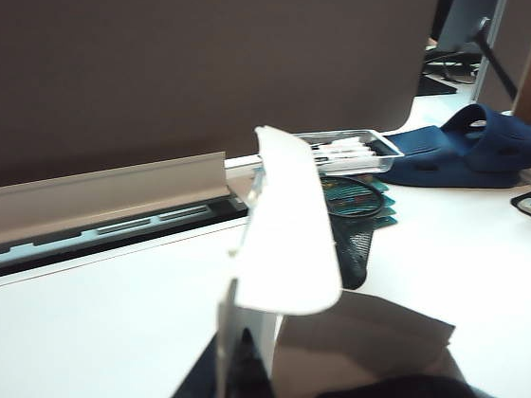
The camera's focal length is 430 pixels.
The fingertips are 24.7 cm off the table.
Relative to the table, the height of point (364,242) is 4.7 cm.
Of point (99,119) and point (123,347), point (123,347) is lower.
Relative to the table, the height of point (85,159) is 6.0 cm.
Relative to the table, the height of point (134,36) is 21.8 cm.
